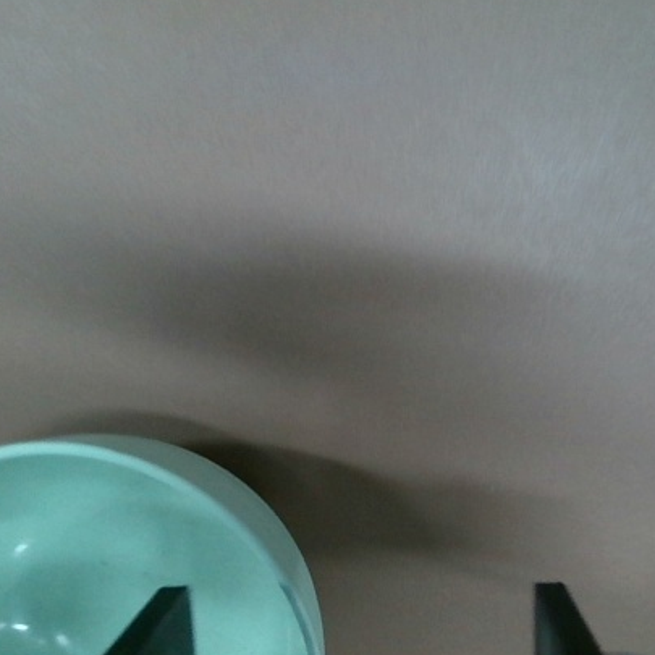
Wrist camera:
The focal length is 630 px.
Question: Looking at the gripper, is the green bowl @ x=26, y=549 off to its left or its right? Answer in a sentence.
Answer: I'd say left.

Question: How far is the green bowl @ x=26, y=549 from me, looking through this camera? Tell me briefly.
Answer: 0.208 metres from the camera.

